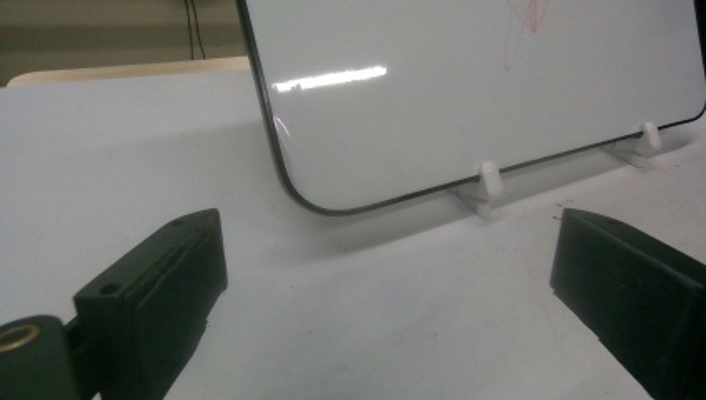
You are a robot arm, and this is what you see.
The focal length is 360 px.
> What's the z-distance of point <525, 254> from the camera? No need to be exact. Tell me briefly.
About 21 cm from the camera.
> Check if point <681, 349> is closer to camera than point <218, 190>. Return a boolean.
true
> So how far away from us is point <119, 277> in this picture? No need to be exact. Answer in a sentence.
It's about 6 cm away.
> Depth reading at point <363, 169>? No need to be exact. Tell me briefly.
Maybe 19 cm.
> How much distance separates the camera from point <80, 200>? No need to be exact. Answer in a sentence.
I'd estimate 22 cm.
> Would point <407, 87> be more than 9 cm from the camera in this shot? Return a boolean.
true
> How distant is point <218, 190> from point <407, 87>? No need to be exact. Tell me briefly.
roughly 14 cm
